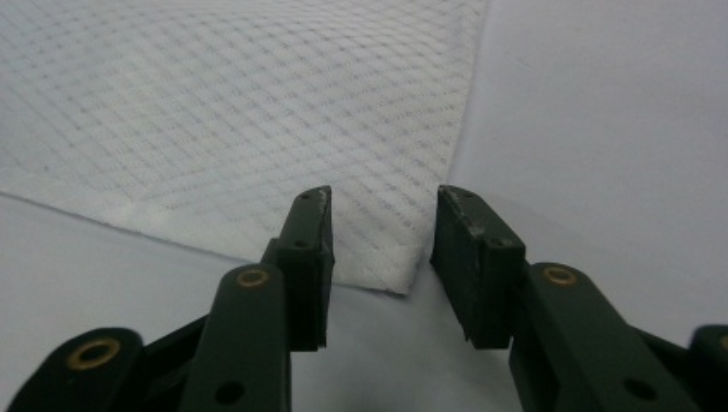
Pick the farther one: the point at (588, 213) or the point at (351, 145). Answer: The point at (351, 145)
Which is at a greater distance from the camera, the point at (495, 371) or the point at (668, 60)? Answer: The point at (668, 60)
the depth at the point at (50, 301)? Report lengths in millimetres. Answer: Roughly 123 mm
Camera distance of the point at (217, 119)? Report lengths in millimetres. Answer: Roughly 142 mm
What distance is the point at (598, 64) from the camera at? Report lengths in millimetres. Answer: Roughly 130 mm
